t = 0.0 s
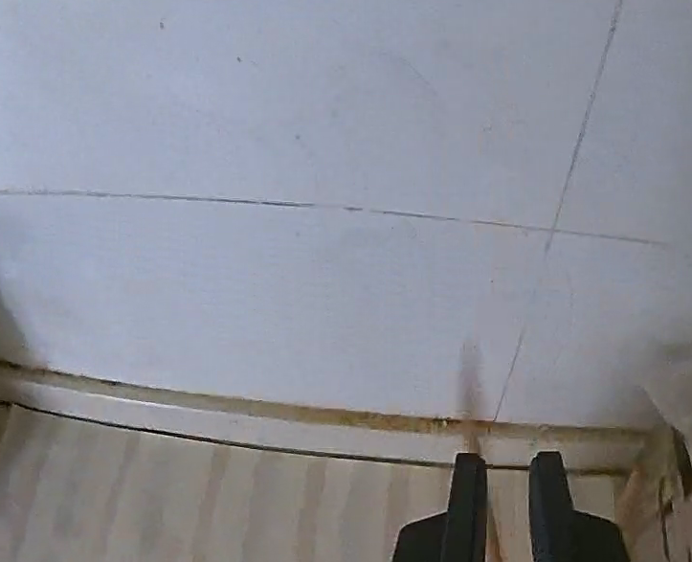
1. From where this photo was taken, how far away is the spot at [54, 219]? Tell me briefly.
That's 32.6 cm.
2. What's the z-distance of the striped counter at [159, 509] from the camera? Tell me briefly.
Roughly 41.4 cm.
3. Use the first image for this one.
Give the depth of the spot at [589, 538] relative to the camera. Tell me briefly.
About 8.2 cm.
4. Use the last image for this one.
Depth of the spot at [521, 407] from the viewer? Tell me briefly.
Approximately 38.5 cm.
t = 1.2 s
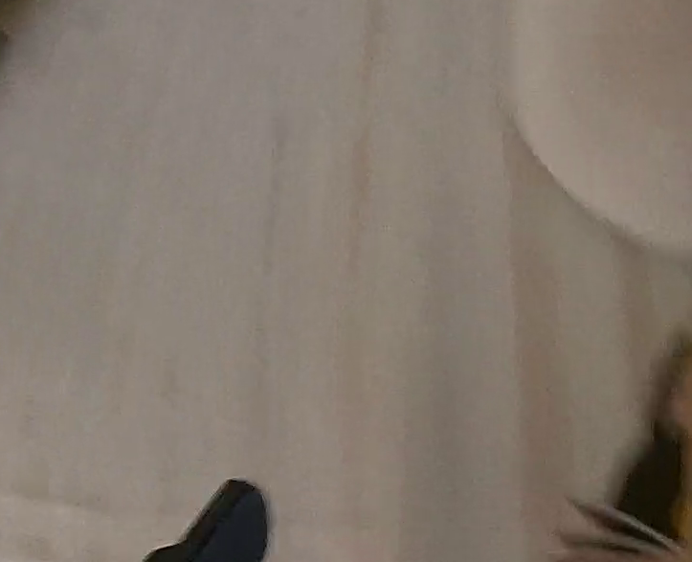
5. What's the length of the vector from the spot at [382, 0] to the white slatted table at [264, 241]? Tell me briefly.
Estimated: 14.0 cm.
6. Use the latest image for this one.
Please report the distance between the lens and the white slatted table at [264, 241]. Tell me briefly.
It's 24.6 cm away.
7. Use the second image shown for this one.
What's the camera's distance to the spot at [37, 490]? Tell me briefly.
The depth is 24.2 cm.
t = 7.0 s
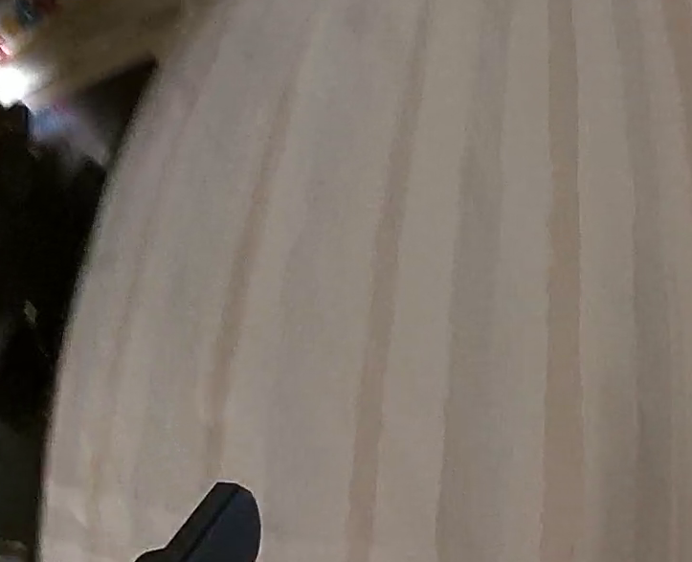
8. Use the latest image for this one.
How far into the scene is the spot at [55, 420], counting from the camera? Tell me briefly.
32.9 cm, roughly.
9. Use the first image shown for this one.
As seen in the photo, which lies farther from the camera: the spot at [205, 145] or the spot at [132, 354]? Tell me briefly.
It would be the spot at [132, 354].
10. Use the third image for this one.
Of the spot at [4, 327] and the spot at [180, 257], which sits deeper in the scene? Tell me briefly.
The more distant is the spot at [4, 327].
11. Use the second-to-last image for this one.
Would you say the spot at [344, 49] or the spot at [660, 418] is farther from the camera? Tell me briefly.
My answer is the spot at [344, 49].
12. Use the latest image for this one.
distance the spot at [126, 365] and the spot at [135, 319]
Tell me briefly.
About 2.7 cm.
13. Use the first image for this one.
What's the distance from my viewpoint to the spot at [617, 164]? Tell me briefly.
Somewhere near 23.8 cm.
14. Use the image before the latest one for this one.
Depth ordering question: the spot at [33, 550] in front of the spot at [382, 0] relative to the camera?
Yep
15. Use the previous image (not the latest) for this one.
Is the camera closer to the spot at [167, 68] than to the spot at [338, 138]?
Nope
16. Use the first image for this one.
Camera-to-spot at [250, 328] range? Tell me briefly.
The spot at [250, 328] sits about 36.8 cm away.
